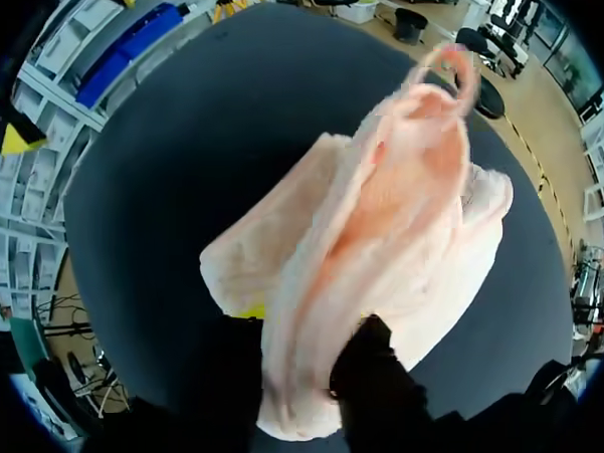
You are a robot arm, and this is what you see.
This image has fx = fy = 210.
[INFO] pixel (205, 168)-to-pixel (198, 76) depth gap (inches): 1.3
[INFO] straight-line distance pixel (198, 76) to pixel (319, 59) (inches): 7.3
[INFO] depth to pixel (145, 195) (inches): 8.5
